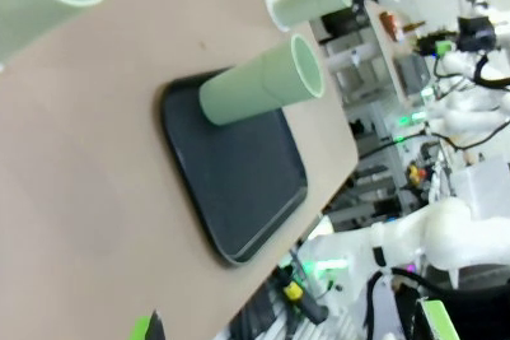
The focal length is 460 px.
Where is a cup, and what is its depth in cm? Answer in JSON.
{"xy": [284, 75], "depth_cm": 56.4}
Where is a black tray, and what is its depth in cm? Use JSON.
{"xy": [241, 168], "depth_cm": 69.4}
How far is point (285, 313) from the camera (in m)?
0.962
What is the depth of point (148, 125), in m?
0.542
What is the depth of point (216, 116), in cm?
64.4
